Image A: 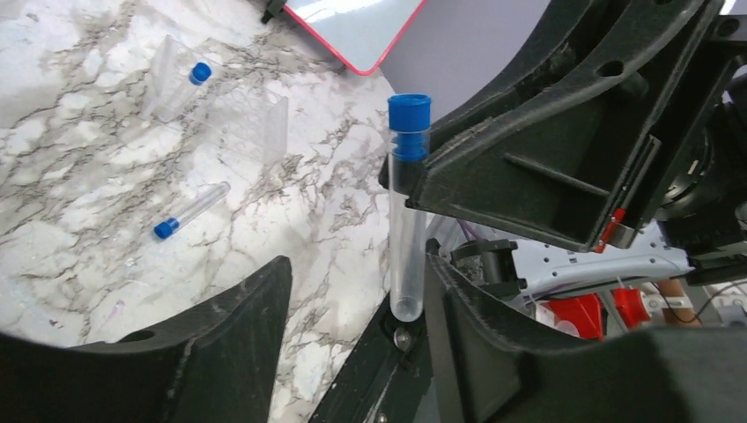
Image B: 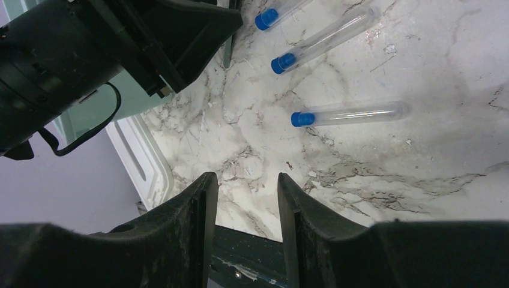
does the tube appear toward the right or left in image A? left
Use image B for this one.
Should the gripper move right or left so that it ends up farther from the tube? left
